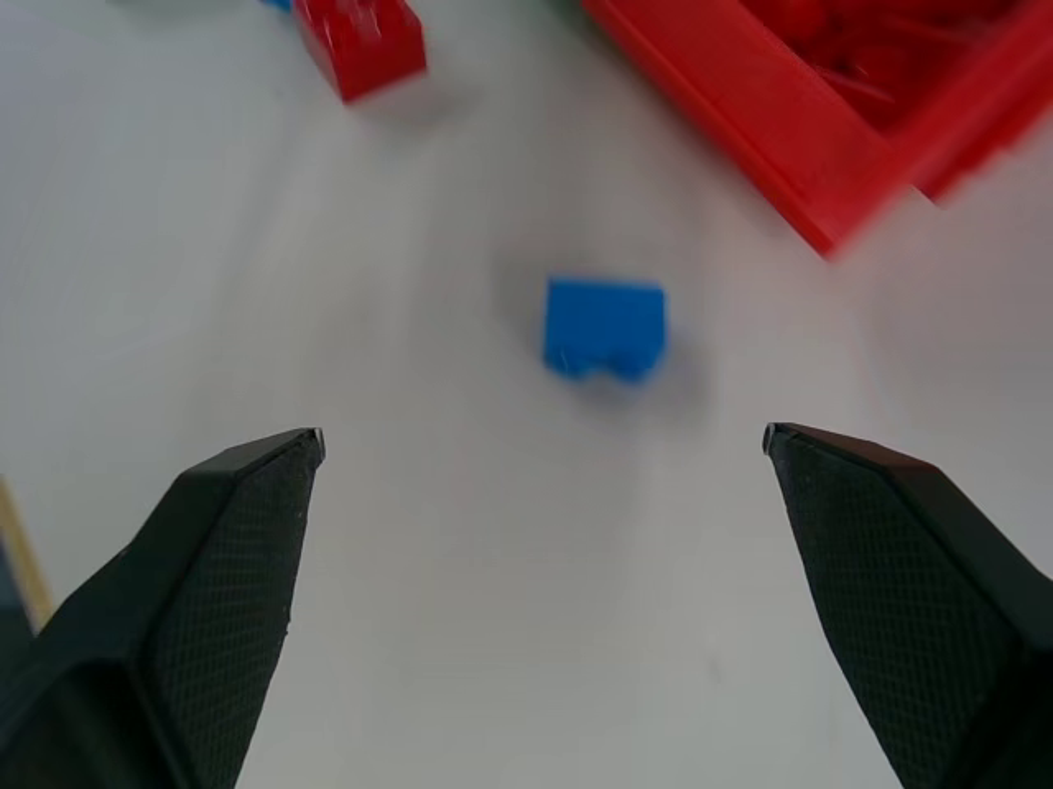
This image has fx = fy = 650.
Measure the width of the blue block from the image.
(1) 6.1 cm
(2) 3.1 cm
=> (2)
